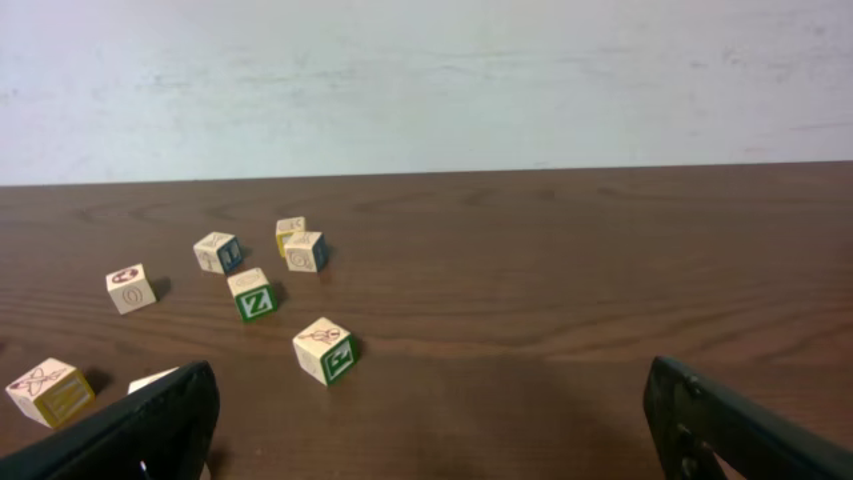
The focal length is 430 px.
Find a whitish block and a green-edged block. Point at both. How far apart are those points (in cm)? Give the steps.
Whitish block: at (128, 287), depth ≈ 37.7 cm
Green-edged block: at (256, 300), depth ≈ 36.7 cm
Gap in the image plane ≈ 11.8 cm
Depth gap = 37.7 − 36.7 = 1.0 cm
Straight-line distance = √(gap in the image plane² + depth gap²) = √(11.8² + 1.0²) = 11.8 cm
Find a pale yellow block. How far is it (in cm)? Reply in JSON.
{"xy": [288, 226], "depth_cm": 44.4}
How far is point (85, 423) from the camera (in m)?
0.066
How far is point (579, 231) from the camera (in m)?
0.459
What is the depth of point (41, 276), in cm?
45.0
